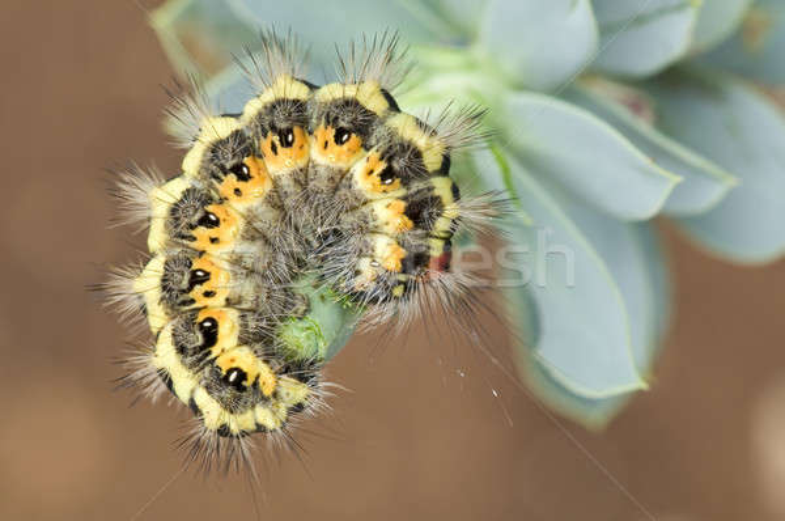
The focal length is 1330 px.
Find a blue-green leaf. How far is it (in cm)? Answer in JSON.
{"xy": [565, 291], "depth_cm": 7.1}
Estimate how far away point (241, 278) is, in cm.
6.2
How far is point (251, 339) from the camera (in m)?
0.061
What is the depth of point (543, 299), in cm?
7.2
